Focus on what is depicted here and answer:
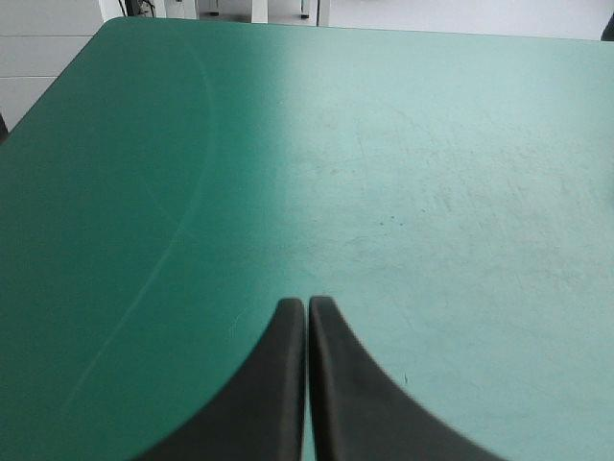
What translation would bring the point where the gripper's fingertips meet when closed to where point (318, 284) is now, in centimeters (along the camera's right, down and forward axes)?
(1.0, 2.6, 22.7)

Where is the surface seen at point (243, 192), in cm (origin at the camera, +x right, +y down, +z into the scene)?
(-5.4, -1.3, 42.1)

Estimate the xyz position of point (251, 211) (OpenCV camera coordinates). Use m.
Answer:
(-0.044, 0.004, 0.403)

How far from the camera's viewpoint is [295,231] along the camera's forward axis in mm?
387

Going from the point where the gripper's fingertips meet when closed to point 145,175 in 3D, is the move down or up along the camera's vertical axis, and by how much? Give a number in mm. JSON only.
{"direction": "up", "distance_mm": 60}

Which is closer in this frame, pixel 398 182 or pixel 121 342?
pixel 121 342

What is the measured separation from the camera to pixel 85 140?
1.533 feet

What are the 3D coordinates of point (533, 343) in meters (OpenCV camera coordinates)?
(0.153, 0.091, 0.319)

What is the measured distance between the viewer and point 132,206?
0.399 metres

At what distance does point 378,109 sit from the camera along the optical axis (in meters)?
0.546

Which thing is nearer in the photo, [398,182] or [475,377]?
[475,377]

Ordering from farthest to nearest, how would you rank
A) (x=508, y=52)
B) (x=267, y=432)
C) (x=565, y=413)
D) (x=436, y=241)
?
(x=508, y=52) → (x=436, y=241) → (x=565, y=413) → (x=267, y=432)

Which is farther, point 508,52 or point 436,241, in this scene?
point 508,52

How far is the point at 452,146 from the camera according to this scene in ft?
1.626

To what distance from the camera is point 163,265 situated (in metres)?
0.353

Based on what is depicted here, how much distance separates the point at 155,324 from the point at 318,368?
9.90 inches

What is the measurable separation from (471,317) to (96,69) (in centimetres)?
50.6

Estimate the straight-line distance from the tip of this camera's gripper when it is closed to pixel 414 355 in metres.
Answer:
0.210

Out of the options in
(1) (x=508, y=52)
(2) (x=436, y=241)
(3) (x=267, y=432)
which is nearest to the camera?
(3) (x=267, y=432)

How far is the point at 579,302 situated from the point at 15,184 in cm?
46.1

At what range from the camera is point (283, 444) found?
0.200 ft

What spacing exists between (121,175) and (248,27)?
376mm

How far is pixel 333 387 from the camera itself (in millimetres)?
77

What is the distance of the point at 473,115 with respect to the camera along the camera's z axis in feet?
1.792

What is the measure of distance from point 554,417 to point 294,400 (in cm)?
27.1

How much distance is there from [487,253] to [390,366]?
0.452 ft

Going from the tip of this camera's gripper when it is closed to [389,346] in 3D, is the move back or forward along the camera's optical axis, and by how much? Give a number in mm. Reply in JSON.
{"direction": "forward", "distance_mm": 192}
